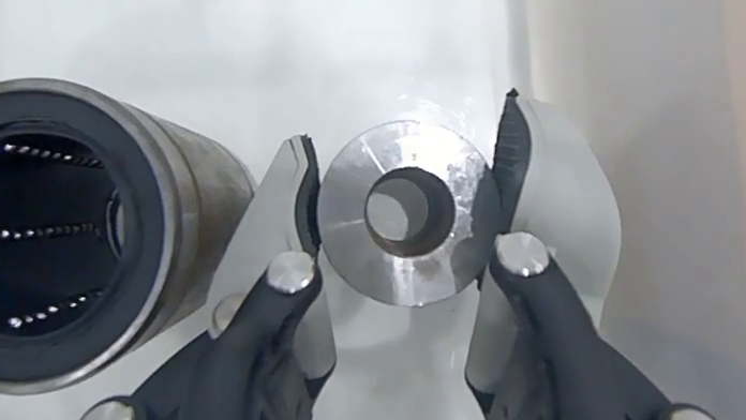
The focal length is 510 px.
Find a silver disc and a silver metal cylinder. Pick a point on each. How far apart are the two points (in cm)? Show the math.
Silver disc: at (406, 199), depth ≈ 11.2 cm
Silver metal cylinder: at (44, 227), depth ≈ 11.3 cm
Gap across the image ≈ 8.1 cm
Depth gap = 11.3 - 11.2 = 0.1 cm
Straight-line distance = sqrt(gap across the image^2 + depth gap^2) = sqrt(8.1^2 + 0.1^2) = 8.1 cm
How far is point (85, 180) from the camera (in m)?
0.124
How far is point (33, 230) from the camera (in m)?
0.110
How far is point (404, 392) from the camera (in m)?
0.152
